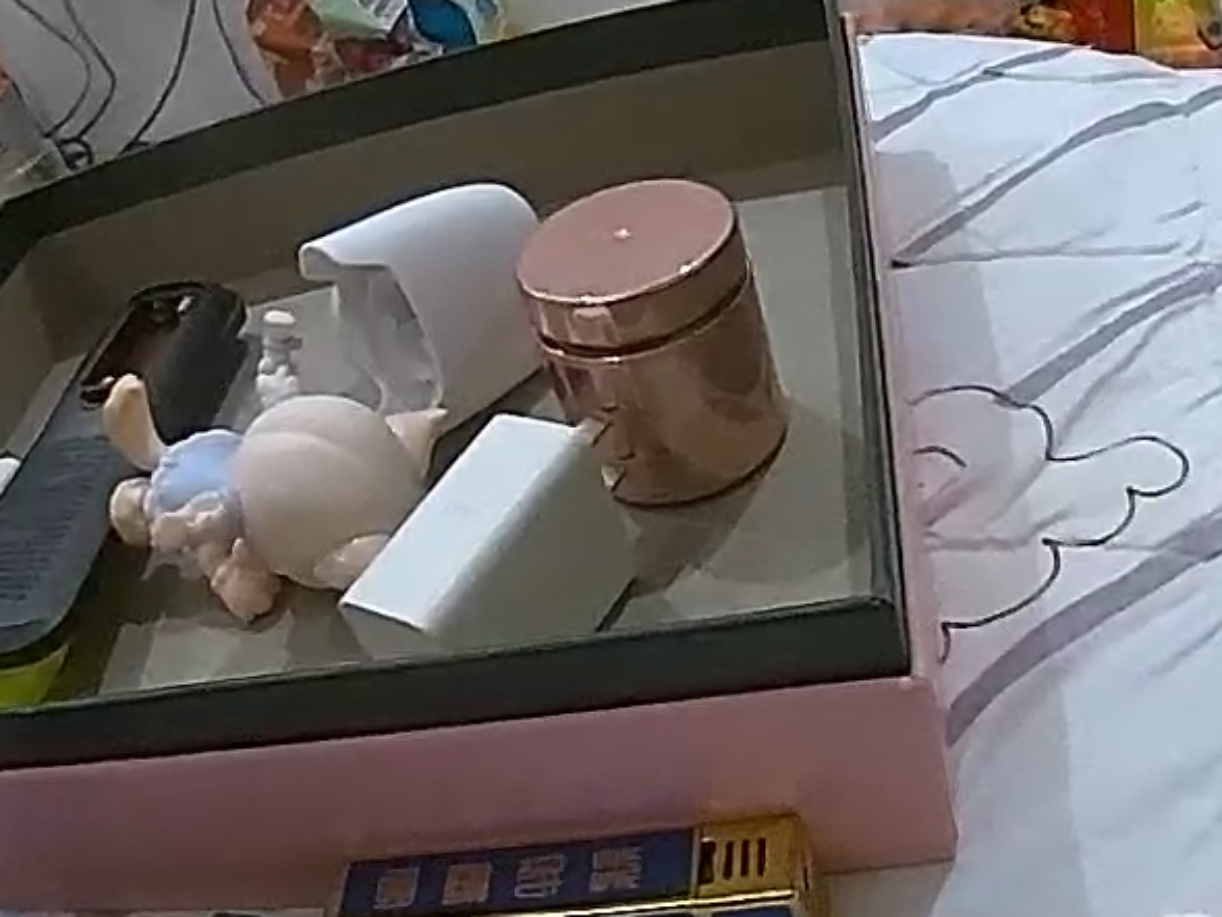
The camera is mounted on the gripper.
If the arm on the image's right takes whichever of the two is further right, which does it take, the doll or the copper jar? Answer: The copper jar
If a laser pointer's dot moved from the copper jar to the doll on a screen displaying this picture, would it travel left or right? Answer: Left
